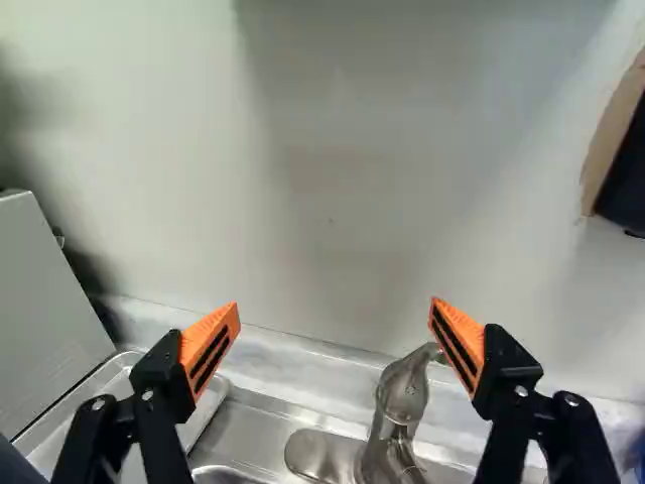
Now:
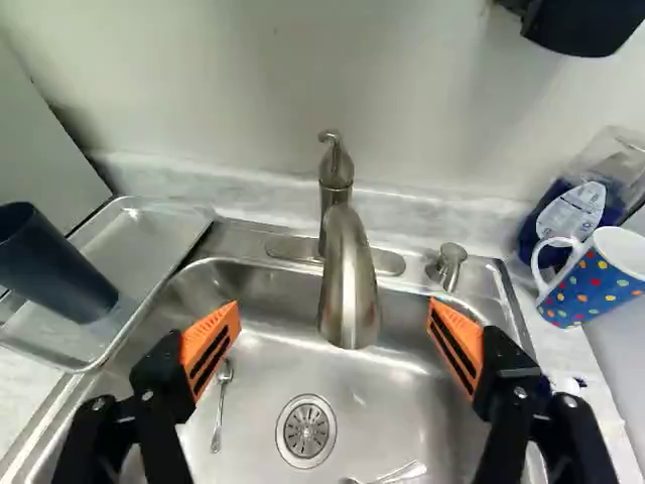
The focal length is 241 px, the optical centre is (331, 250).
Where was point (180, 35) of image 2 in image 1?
[228, 214]
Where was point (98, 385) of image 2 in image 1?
out of view
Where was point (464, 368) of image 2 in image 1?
on the gripper
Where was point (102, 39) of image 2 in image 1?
[146, 207]
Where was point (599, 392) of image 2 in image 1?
out of view
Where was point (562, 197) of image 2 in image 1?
out of view
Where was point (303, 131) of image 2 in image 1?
[348, 307]
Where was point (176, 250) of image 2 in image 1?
hidden
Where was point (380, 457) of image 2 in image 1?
out of view
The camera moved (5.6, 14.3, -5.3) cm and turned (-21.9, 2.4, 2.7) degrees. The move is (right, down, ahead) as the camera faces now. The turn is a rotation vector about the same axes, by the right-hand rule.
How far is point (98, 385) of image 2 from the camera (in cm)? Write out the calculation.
In image 1: out of view, so can't triangulate
Estimated depth ≈ 31.4 cm
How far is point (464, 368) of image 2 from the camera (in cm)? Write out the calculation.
In image 1: it moves with the camera, so can't triangulate
Estimated depth ≈ 13.3 cm
